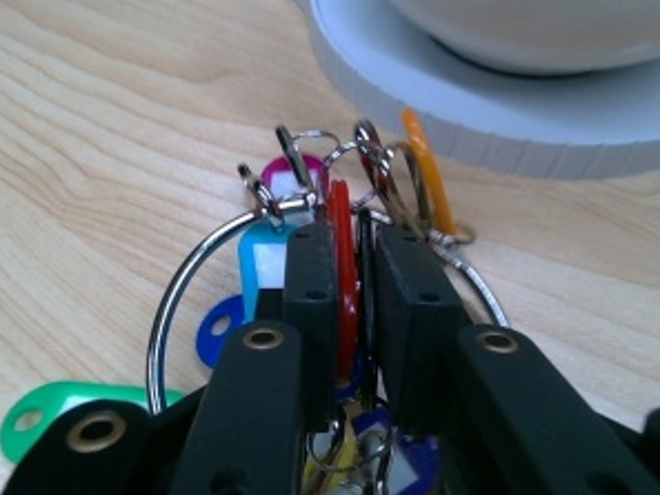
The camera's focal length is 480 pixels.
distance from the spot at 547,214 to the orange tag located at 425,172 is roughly 42 mm
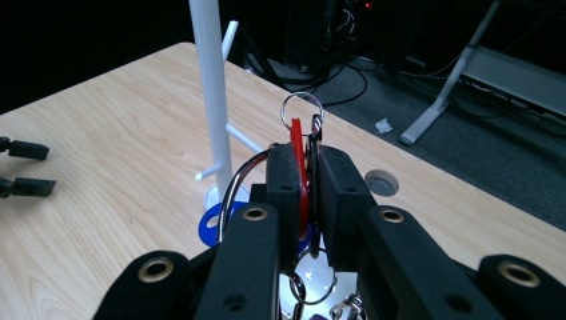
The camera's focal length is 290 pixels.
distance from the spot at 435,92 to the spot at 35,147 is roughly 1807 mm
